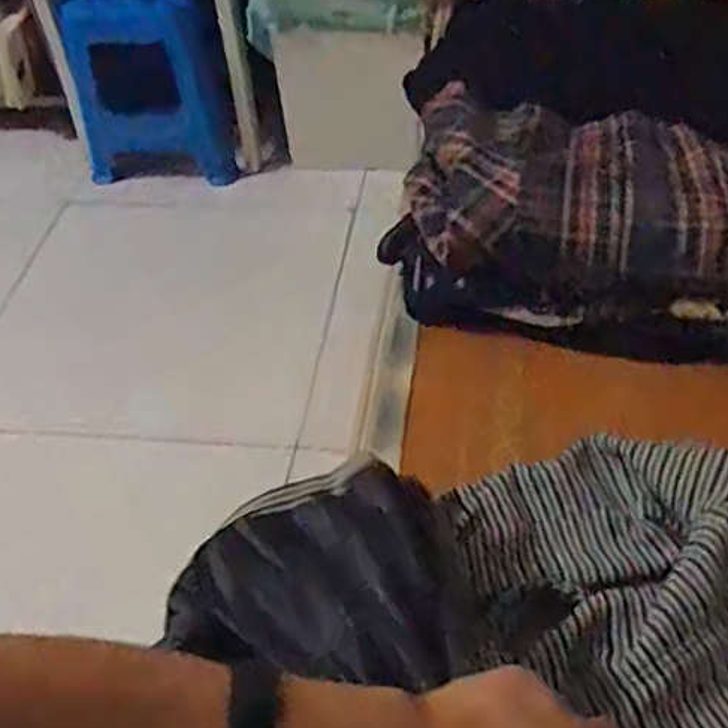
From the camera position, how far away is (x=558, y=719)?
0.44 metres

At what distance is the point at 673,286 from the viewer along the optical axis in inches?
33.44

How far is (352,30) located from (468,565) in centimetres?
118.9

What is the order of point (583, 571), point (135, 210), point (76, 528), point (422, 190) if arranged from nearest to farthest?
point (583, 571), point (422, 190), point (76, 528), point (135, 210)

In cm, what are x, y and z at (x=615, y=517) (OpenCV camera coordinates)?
(22.1, 13.6, 72.7)

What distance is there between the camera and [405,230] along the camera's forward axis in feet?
3.31

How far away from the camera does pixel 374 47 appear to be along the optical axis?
161.2 cm

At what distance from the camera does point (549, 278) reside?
2.873 feet

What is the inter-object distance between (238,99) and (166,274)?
0.38 meters

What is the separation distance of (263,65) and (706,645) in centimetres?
137.0

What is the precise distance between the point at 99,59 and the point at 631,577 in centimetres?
142.2

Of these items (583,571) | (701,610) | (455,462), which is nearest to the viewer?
(701,610)

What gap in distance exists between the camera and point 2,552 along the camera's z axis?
131.7 cm

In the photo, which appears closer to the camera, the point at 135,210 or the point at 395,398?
the point at 395,398

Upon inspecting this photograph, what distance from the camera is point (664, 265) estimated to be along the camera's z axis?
847 millimetres

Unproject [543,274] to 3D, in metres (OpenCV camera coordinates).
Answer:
(0.186, -0.092, 0.875)

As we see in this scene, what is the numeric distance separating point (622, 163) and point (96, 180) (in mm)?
1309

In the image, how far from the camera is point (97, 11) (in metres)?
1.58

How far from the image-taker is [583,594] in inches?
26.20

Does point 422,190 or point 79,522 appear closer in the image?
point 422,190

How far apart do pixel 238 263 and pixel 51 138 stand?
51.2cm

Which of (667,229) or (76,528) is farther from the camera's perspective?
(76,528)

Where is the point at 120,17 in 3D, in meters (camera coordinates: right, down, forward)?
(-0.446, -0.634, 1.600)
